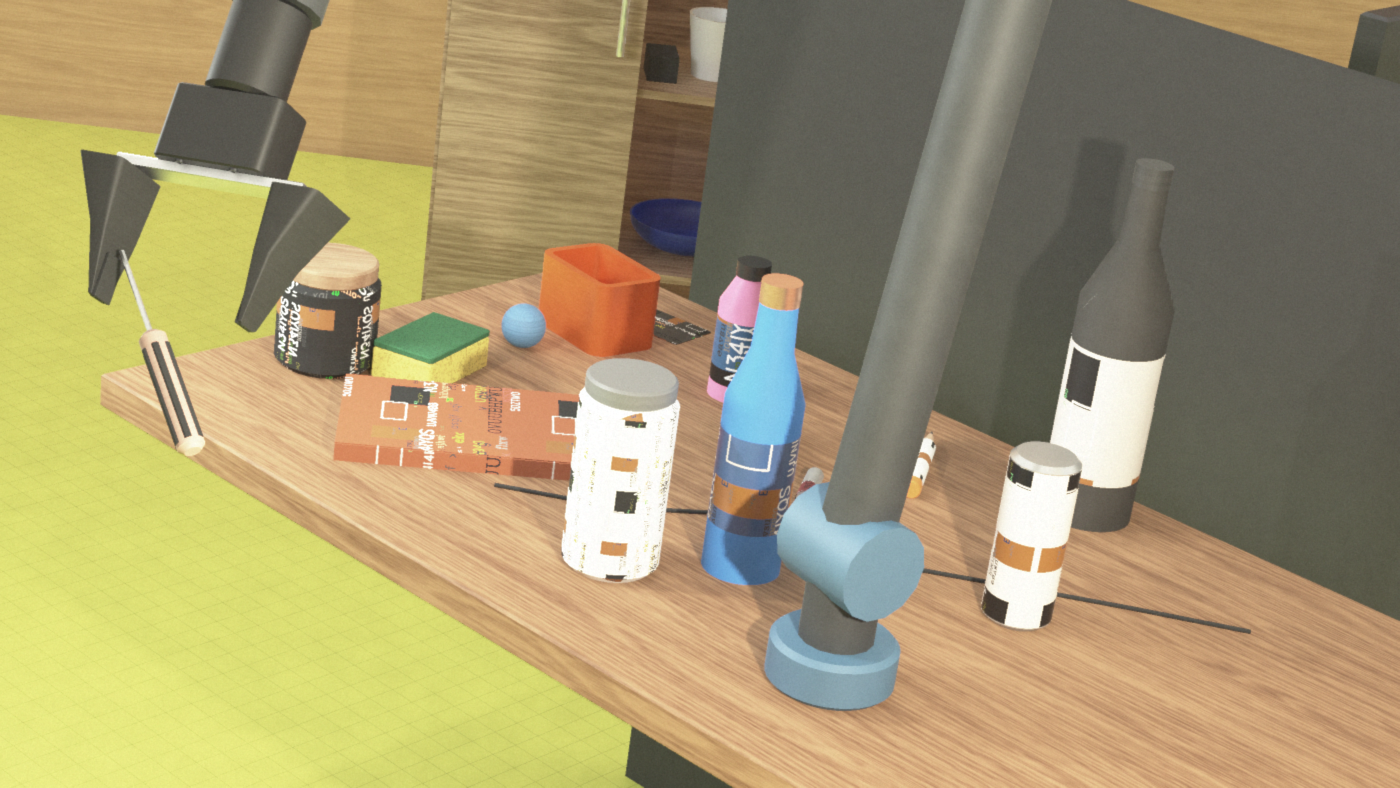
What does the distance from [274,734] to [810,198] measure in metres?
0.900

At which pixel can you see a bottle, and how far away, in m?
(757, 445), 1.815 m

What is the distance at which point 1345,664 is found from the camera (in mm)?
1863

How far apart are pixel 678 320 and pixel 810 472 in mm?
360

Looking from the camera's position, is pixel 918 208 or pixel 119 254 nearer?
pixel 119 254

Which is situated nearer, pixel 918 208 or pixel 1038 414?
pixel 918 208

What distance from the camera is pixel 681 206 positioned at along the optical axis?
3.753 metres

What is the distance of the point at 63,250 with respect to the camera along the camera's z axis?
4.137 metres

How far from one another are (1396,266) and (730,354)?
1.841ft

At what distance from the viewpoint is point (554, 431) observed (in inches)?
80.13

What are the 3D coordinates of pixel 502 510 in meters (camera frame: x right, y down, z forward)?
(-0.152, 0.090, 1.923)

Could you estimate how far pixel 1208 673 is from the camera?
182.1 cm

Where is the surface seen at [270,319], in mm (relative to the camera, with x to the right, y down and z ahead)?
(-683, -118, 3973)

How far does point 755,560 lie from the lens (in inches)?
72.90

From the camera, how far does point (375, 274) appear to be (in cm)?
210.7

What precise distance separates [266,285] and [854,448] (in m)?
0.488

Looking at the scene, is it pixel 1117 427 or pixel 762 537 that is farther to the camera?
pixel 1117 427

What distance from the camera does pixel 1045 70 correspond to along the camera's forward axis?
88.74 inches
